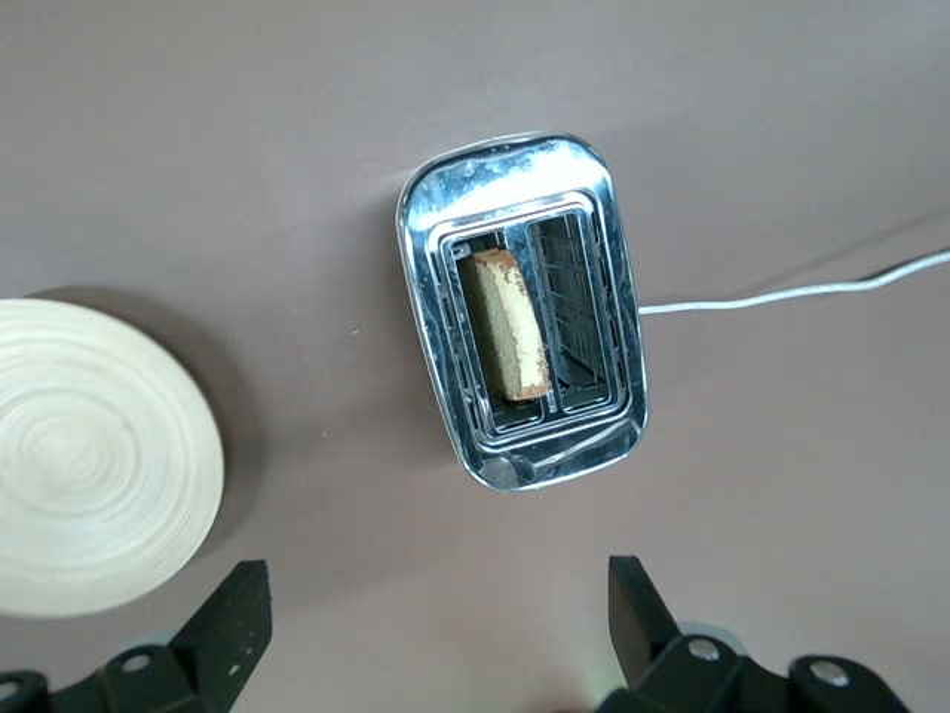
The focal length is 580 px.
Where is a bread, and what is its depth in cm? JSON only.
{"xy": [506, 327], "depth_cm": 36.5}
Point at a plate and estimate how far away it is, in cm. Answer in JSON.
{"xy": [110, 438], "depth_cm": 53.1}
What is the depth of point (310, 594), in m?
0.625
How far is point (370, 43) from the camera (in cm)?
50.6
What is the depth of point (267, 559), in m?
0.610
